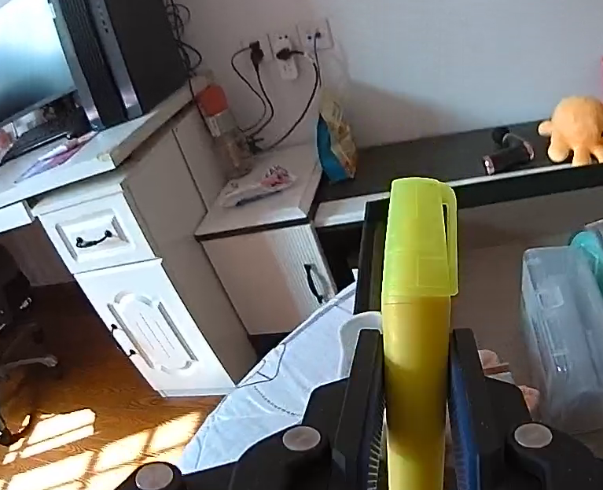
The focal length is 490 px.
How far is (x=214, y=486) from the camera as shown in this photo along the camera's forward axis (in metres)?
0.070

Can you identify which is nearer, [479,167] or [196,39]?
[479,167]

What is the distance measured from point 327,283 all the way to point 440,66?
637mm

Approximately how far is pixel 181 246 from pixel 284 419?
0.886 metres

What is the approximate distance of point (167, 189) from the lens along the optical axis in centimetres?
108.6

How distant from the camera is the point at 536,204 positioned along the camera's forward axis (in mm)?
311

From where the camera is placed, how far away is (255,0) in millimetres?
1179

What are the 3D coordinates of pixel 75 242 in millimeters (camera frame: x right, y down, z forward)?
(-530, 1, 1043)

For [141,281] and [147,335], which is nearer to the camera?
[141,281]

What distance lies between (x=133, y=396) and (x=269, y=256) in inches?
26.98

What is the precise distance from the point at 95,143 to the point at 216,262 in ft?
1.362

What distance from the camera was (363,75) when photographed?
123.9 cm

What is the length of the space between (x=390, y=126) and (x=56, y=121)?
103.7 centimetres

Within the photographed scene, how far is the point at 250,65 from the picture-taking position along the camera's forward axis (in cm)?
127.2

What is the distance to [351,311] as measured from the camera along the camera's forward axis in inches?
13.18

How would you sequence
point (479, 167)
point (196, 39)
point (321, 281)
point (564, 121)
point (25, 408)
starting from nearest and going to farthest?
point (564, 121), point (479, 167), point (321, 281), point (196, 39), point (25, 408)

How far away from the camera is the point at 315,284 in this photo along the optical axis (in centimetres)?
116.9

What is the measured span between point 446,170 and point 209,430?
3.145 ft

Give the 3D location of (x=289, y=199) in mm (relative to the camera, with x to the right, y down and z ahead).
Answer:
(-28, -105, 1129)

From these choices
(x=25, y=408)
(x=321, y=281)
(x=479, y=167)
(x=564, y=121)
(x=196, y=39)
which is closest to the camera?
(x=564, y=121)

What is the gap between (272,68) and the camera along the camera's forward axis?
1.264m

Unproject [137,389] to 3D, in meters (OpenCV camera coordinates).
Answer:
(-0.533, 0.449, 1.425)

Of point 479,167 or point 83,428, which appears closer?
point 479,167
